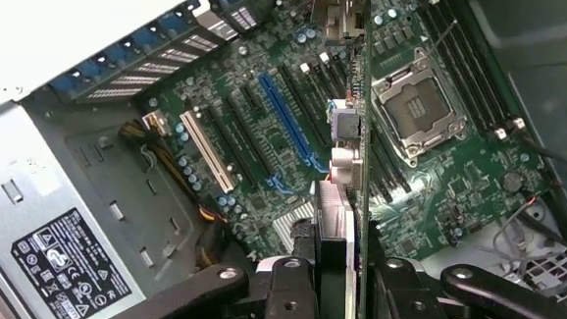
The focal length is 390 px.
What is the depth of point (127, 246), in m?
0.252
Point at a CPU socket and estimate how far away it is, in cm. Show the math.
Position in the image: (422, 115)
Endpoints: (395, 71), (438, 144)
Span in pixels = √((438 − 395)² + (144 − 71)²) = 85 px
Actual span ≈ 8.3 cm
Distance = focal length × actual span / span in pixels = 390 × 8.3 / 85 = 38.1 cm
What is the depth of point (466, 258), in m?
0.401
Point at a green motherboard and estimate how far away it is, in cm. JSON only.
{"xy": [458, 186], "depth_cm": 38.9}
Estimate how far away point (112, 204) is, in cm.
26.3
